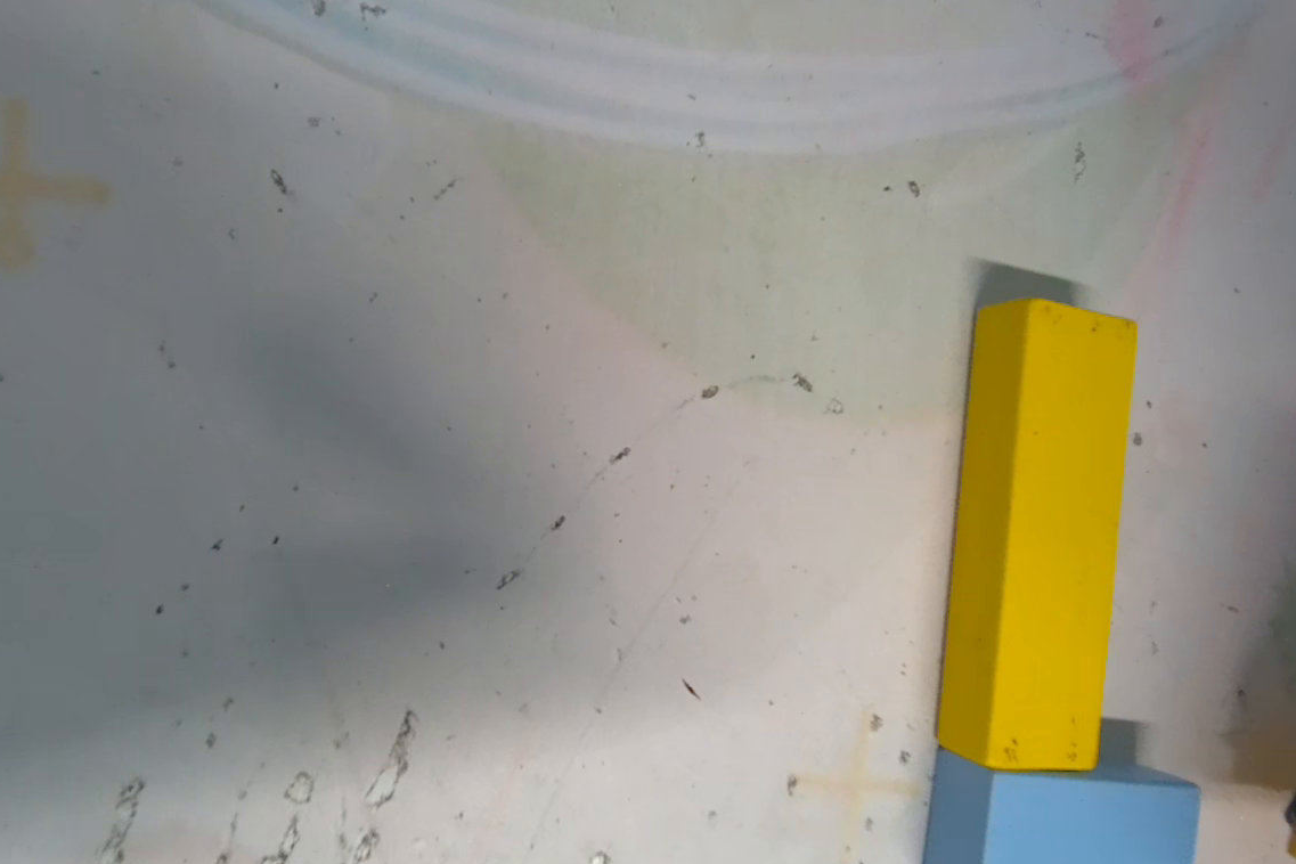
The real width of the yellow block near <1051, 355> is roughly 1.3 inches.
